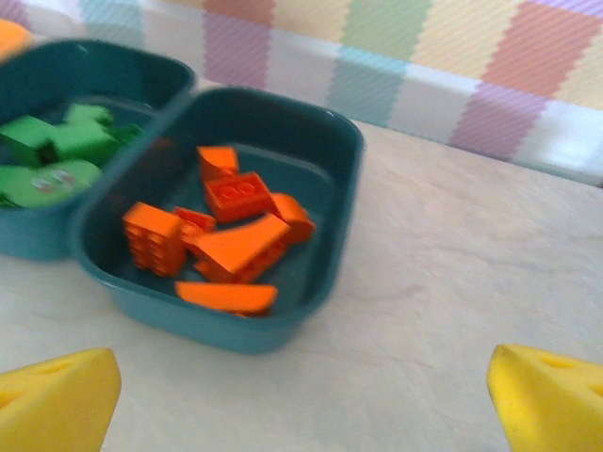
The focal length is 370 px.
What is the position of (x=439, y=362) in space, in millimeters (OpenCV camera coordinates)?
(103, 98, 267)

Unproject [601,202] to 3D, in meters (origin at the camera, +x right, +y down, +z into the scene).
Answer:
(0.374, -0.030, 0.450)

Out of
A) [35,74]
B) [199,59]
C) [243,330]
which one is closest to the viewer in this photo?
[243,330]

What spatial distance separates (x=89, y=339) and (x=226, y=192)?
15.0cm

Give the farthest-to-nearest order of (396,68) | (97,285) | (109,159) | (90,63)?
1. (396,68)
2. (90,63)
3. (109,159)
4. (97,285)

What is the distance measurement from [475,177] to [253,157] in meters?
0.264

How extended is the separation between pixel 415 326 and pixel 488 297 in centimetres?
8.3

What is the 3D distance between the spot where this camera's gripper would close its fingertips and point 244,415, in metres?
0.154

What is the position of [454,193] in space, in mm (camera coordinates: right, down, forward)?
(176, -38, 412)

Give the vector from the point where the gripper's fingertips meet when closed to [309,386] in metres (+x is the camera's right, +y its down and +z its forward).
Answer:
(0.007, 0.069, 0.147)

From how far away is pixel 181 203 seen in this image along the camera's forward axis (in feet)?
1.071

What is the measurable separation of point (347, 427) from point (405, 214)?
21.6cm

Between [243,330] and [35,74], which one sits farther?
[35,74]

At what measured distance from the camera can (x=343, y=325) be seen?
0.275m

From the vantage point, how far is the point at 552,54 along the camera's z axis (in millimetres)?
409

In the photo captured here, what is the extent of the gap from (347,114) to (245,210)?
0.859ft

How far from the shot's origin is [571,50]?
403 mm

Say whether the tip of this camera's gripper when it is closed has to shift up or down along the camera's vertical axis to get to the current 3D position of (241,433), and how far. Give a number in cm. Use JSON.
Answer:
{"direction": "down", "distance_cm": 8.6}

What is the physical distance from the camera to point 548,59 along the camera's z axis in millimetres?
413

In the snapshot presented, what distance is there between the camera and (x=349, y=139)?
0.344m

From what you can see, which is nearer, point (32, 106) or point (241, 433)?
point (241, 433)

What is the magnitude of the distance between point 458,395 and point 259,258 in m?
0.169

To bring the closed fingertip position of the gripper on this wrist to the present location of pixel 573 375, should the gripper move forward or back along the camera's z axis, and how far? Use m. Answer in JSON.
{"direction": "back", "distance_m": 0.020}

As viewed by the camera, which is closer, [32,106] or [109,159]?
[109,159]

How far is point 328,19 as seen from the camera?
43.2 cm

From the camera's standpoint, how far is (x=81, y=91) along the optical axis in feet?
1.297

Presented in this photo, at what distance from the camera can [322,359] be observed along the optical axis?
254 mm
